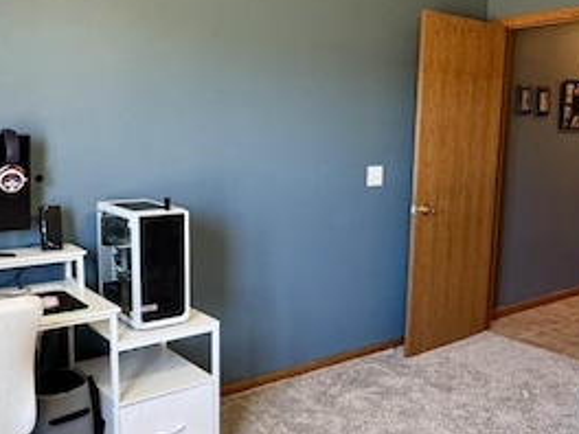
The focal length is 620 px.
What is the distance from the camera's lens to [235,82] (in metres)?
3.03

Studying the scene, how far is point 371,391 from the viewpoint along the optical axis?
10.7 feet

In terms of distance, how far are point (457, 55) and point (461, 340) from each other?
1812mm

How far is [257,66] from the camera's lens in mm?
3089

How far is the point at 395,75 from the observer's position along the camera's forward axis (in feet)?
12.0

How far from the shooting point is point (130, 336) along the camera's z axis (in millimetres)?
2384

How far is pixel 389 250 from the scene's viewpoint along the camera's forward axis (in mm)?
3812

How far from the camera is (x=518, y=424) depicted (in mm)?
2900

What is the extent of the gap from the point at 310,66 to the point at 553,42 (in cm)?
228

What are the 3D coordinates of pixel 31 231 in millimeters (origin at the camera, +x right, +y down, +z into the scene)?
(-1038, 61, 2505)

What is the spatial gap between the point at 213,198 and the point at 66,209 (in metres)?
0.71

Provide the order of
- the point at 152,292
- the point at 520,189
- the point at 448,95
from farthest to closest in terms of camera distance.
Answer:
1. the point at 520,189
2. the point at 448,95
3. the point at 152,292

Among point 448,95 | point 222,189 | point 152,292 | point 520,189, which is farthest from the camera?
point 520,189

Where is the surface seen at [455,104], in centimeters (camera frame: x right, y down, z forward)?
(99, -67, 371)

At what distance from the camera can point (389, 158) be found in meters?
3.72

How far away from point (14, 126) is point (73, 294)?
704 millimetres

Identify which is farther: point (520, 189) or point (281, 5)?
point (520, 189)

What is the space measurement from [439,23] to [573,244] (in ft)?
8.18

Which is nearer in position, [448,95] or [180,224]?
[180,224]

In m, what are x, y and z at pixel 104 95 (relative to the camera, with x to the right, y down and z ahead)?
(-0.79, -0.51, 2.65)

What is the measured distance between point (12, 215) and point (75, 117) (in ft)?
1.64

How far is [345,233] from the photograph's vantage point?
3.58 m

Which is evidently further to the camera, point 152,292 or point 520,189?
point 520,189
